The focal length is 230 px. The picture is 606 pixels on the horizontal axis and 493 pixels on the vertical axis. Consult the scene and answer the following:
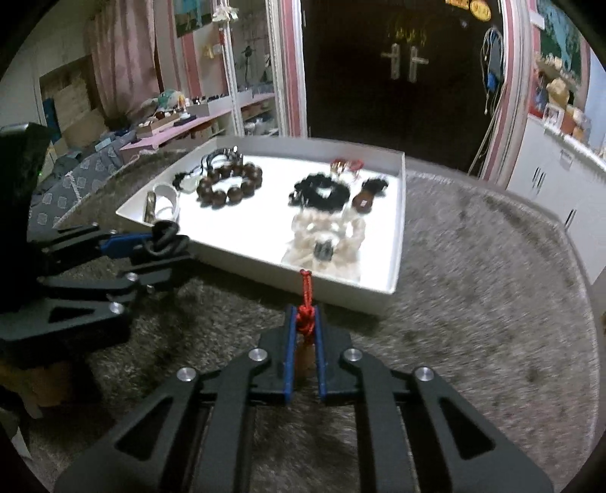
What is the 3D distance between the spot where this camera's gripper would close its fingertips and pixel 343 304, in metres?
0.049

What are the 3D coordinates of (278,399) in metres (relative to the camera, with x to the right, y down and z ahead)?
(-0.008, 0.050, 0.065)

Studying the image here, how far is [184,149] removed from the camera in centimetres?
44.5

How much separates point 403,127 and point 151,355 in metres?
1.829

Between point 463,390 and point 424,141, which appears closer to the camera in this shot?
point 463,390

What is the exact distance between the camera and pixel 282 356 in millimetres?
83

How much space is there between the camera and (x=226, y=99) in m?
1.360

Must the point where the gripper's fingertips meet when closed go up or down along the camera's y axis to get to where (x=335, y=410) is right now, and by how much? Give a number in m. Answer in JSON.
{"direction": "down", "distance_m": 0.064}

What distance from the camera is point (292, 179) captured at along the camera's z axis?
12.22 inches

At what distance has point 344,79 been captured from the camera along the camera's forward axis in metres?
1.349

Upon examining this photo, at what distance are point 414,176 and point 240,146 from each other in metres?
0.297

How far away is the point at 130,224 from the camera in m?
0.225

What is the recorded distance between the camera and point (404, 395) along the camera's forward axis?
0.063 m

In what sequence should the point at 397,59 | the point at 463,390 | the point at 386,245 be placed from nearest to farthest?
the point at 463,390
the point at 386,245
the point at 397,59

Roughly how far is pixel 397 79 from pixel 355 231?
1643 mm

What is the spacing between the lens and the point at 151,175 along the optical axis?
37.9cm

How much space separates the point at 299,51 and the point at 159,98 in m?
1.334

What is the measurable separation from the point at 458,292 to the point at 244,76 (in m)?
2.001

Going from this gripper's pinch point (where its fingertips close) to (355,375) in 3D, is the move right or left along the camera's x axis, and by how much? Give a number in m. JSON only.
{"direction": "right", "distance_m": 0.017}

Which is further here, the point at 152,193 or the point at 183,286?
the point at 152,193

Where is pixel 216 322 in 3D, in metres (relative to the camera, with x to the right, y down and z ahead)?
(-0.068, 0.057, 0.167)

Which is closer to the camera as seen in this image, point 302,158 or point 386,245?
point 386,245

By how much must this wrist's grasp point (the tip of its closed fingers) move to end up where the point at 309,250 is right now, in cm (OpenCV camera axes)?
(0.4, -3.6, 6.2)

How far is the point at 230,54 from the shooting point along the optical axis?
1160mm

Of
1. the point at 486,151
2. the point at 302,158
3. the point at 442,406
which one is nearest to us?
the point at 442,406

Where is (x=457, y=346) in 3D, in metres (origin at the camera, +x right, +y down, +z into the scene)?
(0.118, 0.074, 0.139)

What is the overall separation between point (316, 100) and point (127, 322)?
1898mm
